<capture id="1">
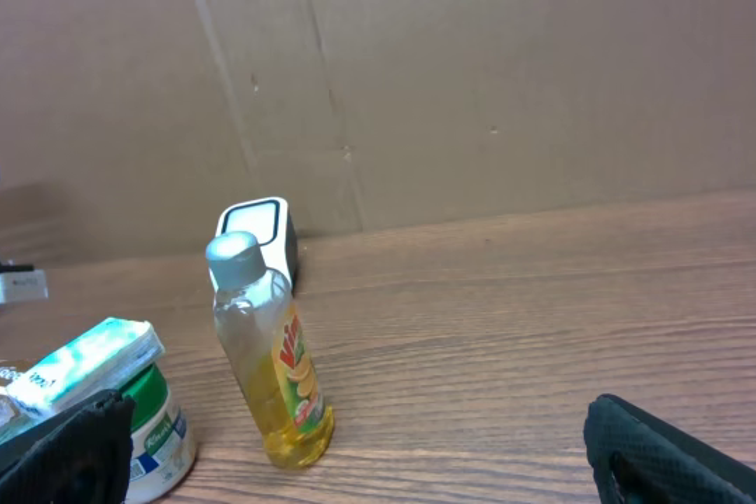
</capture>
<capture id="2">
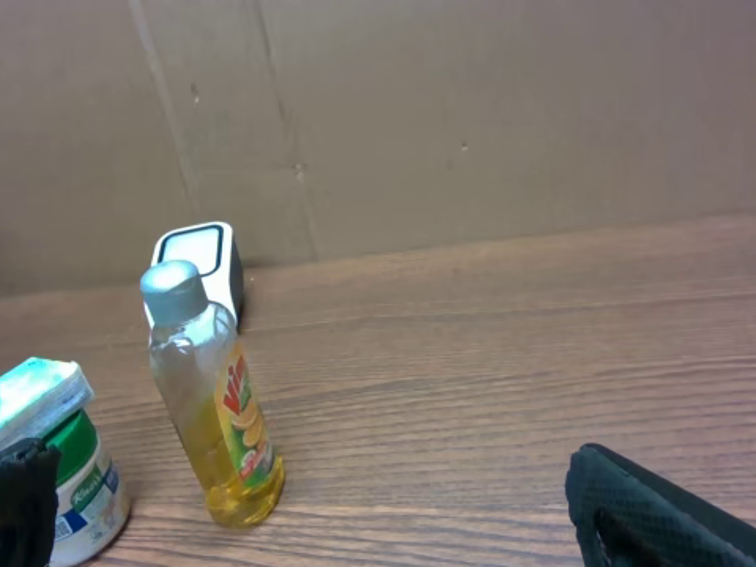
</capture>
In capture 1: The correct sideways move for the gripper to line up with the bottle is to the left.
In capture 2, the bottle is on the left.
